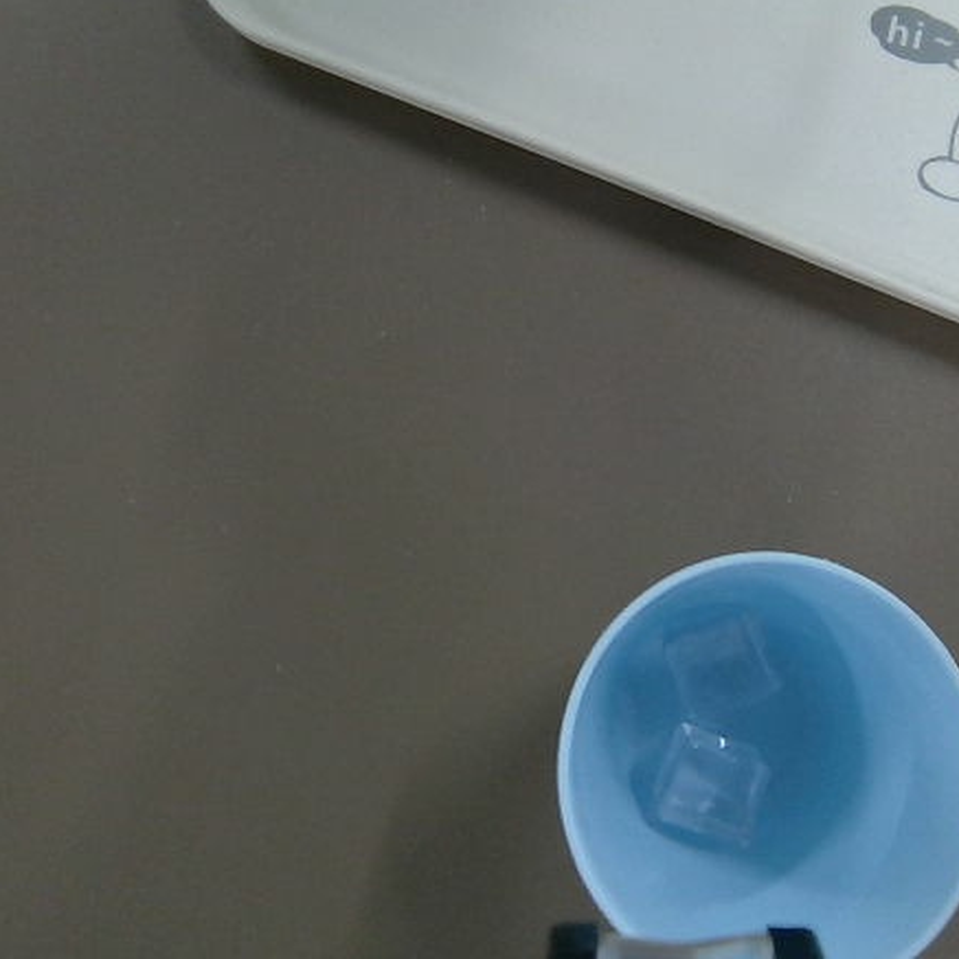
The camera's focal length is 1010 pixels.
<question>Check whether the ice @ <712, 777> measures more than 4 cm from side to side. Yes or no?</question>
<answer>no</answer>
